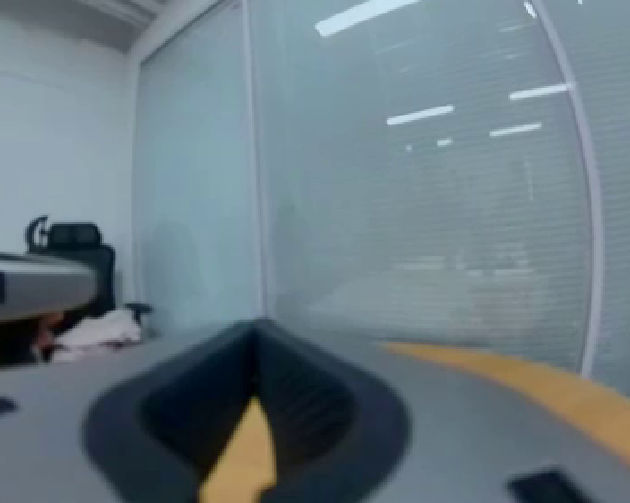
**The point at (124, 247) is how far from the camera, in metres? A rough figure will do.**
I'd say 1.60 m.

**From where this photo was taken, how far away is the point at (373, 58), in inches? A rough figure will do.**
Roughly 30 in from the viewpoint.

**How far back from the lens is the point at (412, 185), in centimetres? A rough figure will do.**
I'd say 79 cm.

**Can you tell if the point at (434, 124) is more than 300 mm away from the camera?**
yes

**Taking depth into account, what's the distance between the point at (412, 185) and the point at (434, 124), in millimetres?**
About 189 mm, straight-line.

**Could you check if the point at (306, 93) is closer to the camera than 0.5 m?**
no

